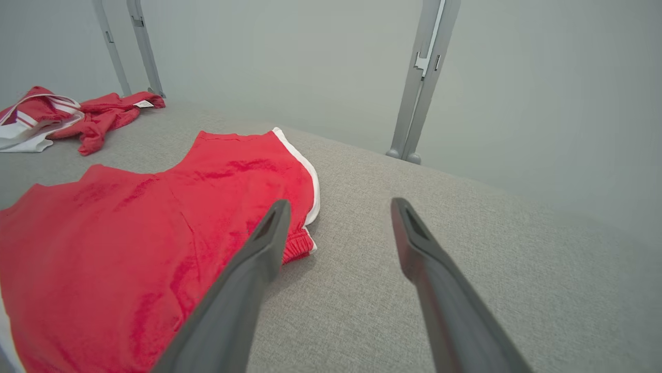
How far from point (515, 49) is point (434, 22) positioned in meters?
0.180

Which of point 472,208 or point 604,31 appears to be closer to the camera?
point 472,208

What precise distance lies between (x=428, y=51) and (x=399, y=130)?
0.202m

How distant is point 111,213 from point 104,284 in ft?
0.324

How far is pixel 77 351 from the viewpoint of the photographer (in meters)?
0.169

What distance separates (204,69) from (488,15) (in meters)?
0.856

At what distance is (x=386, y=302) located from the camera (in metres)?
0.221

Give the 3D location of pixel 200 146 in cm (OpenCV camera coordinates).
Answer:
(-19.9, -6.1, 38.6)

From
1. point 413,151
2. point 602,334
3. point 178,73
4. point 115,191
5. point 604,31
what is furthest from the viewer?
point 178,73

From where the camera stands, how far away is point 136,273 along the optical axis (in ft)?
0.723

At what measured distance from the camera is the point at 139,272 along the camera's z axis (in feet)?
0.726

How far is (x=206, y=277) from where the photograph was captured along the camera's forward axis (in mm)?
205

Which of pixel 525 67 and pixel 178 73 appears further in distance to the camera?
pixel 178 73

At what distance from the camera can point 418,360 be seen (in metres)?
0.188

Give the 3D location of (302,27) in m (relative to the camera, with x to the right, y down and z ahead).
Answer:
(-0.077, -0.423, 0.671)

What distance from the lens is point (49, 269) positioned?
0.212 metres

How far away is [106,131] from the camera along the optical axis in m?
0.437

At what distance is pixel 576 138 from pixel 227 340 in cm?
75.1

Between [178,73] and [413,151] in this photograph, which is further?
[178,73]

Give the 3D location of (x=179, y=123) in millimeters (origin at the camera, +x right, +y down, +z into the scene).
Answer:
(-293, -122, 486)

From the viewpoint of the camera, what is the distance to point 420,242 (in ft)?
0.264

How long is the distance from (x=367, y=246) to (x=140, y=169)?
32.7 cm

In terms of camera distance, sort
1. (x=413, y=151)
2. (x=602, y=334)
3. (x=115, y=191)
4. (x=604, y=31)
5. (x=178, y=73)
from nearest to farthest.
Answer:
(x=602, y=334)
(x=115, y=191)
(x=604, y=31)
(x=413, y=151)
(x=178, y=73)
